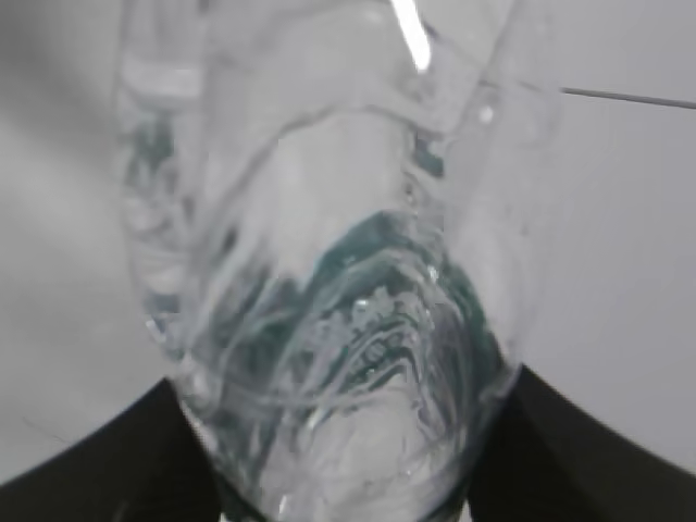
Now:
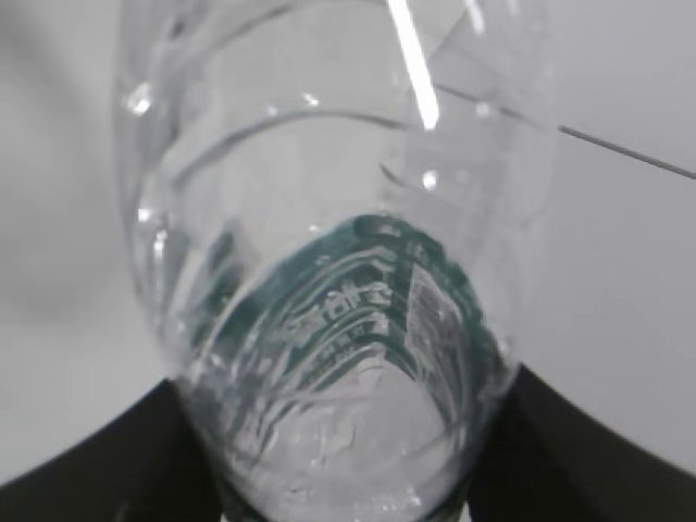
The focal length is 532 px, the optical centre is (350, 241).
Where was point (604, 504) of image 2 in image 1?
on the gripper
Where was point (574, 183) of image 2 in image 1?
[673, 155]
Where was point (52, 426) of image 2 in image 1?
hidden
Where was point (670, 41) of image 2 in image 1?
out of view
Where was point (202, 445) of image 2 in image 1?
on the gripper
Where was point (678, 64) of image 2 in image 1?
out of view
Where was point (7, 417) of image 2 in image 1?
hidden
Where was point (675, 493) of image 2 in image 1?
on the gripper
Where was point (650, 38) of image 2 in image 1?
out of view
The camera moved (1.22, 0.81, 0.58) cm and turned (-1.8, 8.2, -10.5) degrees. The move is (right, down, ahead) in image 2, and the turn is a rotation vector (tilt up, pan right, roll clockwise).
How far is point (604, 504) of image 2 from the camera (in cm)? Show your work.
Match in image 1: it moves with the camera, so can't triangulate
Depth ≈ 5.8 cm
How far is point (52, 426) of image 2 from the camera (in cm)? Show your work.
Match in image 1: hidden, so can't triangulate
Depth ≈ 30.7 cm
